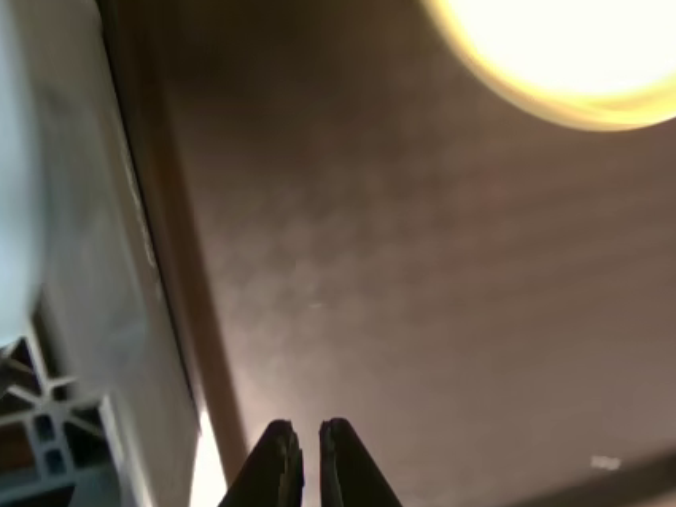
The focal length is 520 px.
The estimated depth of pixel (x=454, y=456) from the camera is 24.5 centimetres.
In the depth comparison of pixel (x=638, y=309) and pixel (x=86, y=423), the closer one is pixel (x=86, y=423).
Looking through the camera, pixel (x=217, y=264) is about 20.7 centimetres away.
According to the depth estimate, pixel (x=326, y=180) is 21.6 centimetres from the camera.
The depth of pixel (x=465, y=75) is 22.7 centimetres.
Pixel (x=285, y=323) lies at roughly 21.6 centimetres from the camera.
